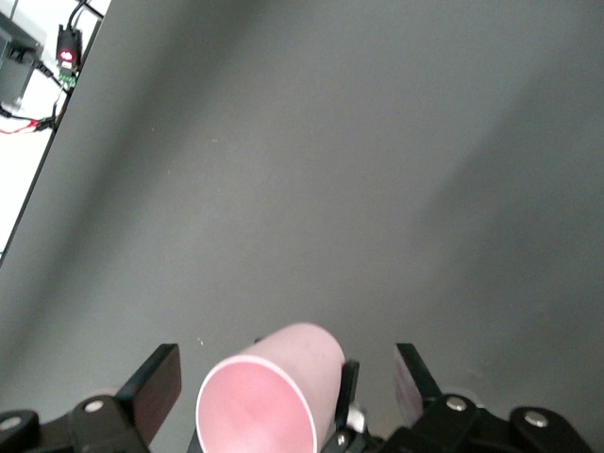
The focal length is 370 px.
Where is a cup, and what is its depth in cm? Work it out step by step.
Position in the image: (267, 400)
Edges: (201, 388), (339, 388)
Span in the image = 339 - 201 = 138 px
Real span ≈ 7.9 cm
Depth = focal length · real span / span in the image = 370 · 7.9 / 138 = 21.2 cm
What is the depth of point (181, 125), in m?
0.598
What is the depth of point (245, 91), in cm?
56.5
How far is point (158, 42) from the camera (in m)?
0.564
